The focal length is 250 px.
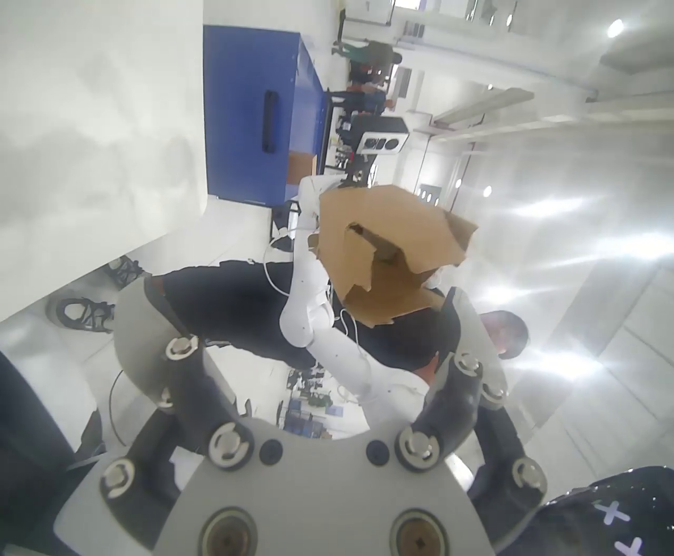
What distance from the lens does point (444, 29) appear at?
4327mm

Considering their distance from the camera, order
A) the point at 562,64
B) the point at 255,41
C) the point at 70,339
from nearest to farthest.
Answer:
the point at 255,41 → the point at 70,339 → the point at 562,64

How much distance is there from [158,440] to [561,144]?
21.828 ft

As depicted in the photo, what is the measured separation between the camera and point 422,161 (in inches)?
274.40

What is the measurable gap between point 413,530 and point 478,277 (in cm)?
657.2

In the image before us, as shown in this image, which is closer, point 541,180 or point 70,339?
point 70,339

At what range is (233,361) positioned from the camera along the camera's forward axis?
279.1 cm

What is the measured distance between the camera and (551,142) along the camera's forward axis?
451.9cm

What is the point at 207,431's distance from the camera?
59 millimetres

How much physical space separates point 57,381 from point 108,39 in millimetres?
765

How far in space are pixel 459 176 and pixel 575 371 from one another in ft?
16.994

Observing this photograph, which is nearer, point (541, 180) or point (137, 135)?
point (137, 135)

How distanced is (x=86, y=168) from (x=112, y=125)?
2.84 inches

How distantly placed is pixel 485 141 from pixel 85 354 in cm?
796.5

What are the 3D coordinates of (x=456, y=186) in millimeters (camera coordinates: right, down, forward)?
(3539, -2511, 6777)

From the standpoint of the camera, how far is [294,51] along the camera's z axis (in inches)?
22.21

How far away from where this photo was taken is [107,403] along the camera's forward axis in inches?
47.70

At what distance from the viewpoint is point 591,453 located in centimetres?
346.2

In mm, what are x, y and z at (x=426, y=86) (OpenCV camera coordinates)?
(2498, -4800, 6091)

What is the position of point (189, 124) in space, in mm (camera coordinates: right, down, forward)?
(-265, -296, 470)

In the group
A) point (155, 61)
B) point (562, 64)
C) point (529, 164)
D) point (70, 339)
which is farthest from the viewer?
point (529, 164)

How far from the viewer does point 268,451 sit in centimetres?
5.8

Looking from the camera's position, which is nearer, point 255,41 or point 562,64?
point 255,41
